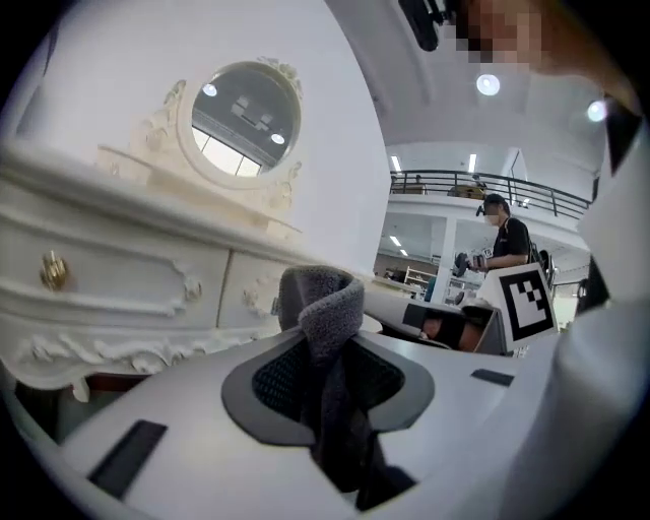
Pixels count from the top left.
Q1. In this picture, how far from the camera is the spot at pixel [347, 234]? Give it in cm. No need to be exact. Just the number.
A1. 116

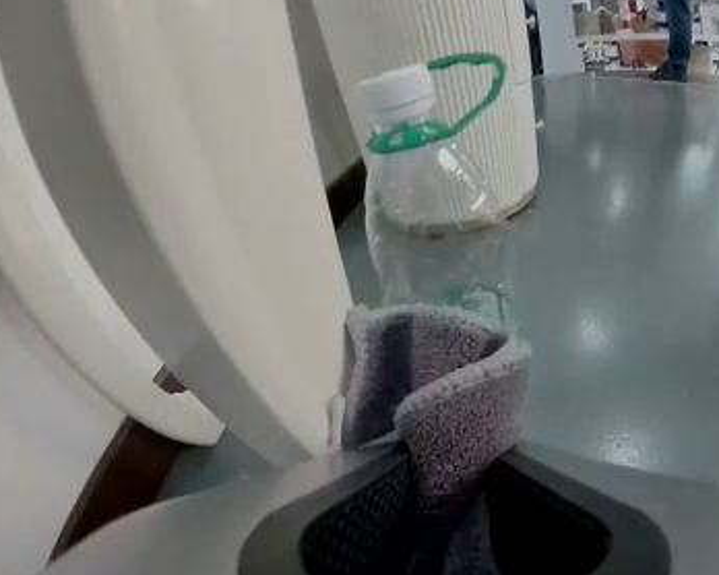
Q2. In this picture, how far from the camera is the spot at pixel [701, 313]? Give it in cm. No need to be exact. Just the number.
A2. 25

